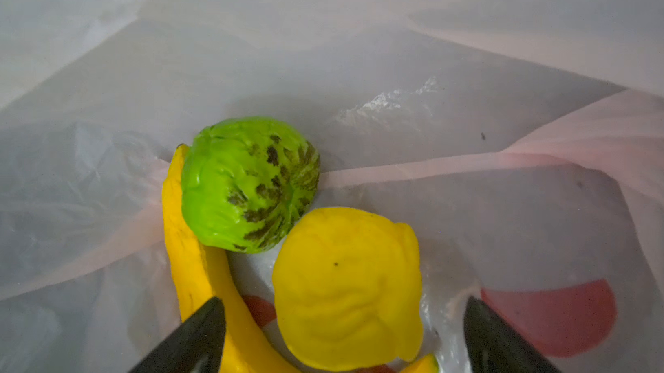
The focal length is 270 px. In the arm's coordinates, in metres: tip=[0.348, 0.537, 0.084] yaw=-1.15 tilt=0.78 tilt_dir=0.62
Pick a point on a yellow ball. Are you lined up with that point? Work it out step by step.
Yellow ball: pixel (349, 291)
Going straight down, the gripper lands at: (355, 297)
Offset right in the image: about -0.004 m
Offset up in the image: about 0.002 m
Image right, in the arm's axes = (cos(yaw), sin(yaw)) = (cos(-1.15), sin(-1.15)) = (0.408, -0.913)
Image up, in the arm's axes = (-sin(yaw), cos(yaw)) = (0.913, 0.408)
Move = offset right * image right + offset up * image up = -0.004 * (0.408, -0.913) + 0.002 * (0.913, 0.408) = (0.000, 0.004) m
Target = tip + move = (0.348, 0.537) + (0.000, 0.004) = (0.348, 0.541) m
Distance to move = sqrt(0.000^2 + 0.004^2) = 0.004 m
Lined up (within 0.02 m)? 0.004 < 0.02, so yes
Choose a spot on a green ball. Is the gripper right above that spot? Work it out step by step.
Green ball: pixel (247, 185)
Going straight down, the gripper lands at: (355, 297)
Offset right in the image: about -0.048 m
Offset up in the image: about 0.044 m
Image right, in the arm's axes = (cos(yaw), sin(yaw)) = (cos(-1.15), sin(-1.15)) = (0.408, -0.913)
Image up, in the arm's axes = (-sin(yaw), cos(yaw)) = (0.913, 0.408)
Move = offset right * image right + offset up * image up = -0.048 * (0.408, -0.913) + 0.044 * (0.913, 0.408) = (0.021, 0.062) m
Target = tip + move = (0.348, 0.537) + (0.021, 0.062) = (0.369, 0.599) m
Distance to move = sqrt(0.021^2 + 0.062^2) = 0.065 m
Lined up (within 0.02 m)? 0.065 >= 0.02, so no
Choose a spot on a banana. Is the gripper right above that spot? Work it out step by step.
Banana: pixel (192, 257)
Going straight down, the gripper lands at: (355, 297)
Offset right in the image: about -0.095 m
Offset up in the image: about 0.014 m
Image right, in the arm's axes = (cos(yaw), sin(yaw)) = (cos(-1.15), sin(-1.15)) = (0.408, -0.913)
Image up, in the arm's axes = (-sin(yaw), cos(yaw)) = (0.913, 0.408)
Move = offset right * image right + offset up * image up = -0.095 * (0.408, -0.913) + 0.014 * (0.913, 0.408) = (-0.026, 0.092) m
Target = tip + move = (0.348, 0.537) + (-0.026, 0.092) = (0.322, 0.629) m
Distance to move = sqrt((-0.026)^2 + 0.092^2) = 0.096 m
Lined up (within 0.02 m)? 0.096 >= 0.02, so no
